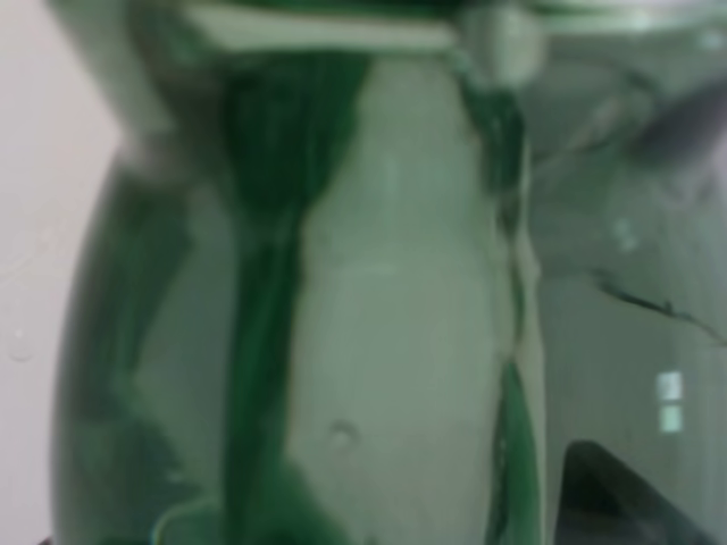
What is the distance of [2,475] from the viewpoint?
6.44 inches

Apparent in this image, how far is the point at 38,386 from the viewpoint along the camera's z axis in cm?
16.7

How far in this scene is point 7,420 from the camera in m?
0.162

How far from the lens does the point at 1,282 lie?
0.505 ft

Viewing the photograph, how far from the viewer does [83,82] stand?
0.535ft
